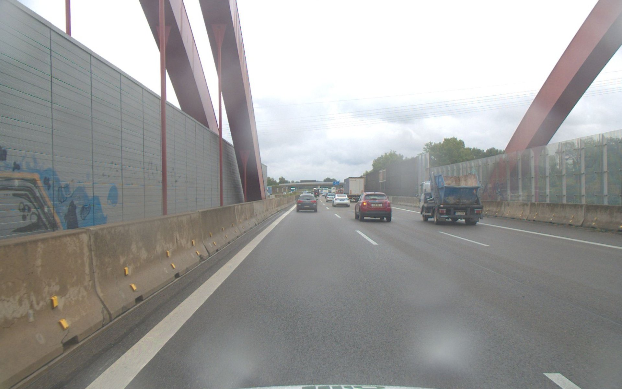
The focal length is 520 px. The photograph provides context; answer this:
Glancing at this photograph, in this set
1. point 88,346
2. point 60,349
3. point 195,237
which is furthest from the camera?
point 195,237

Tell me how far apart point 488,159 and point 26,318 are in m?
39.6

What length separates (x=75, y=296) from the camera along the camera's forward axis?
5244mm

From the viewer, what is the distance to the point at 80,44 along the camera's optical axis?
1174 cm

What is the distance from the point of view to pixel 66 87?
11.0 m

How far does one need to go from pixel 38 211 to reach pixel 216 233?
468 cm

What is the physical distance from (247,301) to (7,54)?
5.79 meters

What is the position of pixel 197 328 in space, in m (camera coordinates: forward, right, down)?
(5.90, -1.34, 1.48)

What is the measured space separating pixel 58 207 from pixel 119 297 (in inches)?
206

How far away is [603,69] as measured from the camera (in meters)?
28.1

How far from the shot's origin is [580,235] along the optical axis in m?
19.6

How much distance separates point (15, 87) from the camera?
907 cm

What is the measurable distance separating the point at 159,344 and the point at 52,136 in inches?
263

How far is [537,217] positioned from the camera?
95.0 feet

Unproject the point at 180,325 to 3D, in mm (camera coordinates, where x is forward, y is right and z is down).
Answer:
(6026, -1564, 1471)

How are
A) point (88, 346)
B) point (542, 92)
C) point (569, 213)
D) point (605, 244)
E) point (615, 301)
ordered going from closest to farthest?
point (88, 346) < point (615, 301) < point (605, 244) < point (569, 213) < point (542, 92)

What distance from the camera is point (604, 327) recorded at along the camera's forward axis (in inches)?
239

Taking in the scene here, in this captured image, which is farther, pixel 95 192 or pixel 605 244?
pixel 605 244

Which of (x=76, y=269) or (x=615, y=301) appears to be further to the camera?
(x=615, y=301)

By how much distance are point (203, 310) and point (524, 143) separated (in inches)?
1280

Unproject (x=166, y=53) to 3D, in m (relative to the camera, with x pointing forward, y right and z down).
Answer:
(14.35, -4.10, -3.61)

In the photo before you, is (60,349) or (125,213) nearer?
(60,349)

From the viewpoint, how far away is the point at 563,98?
3031 cm
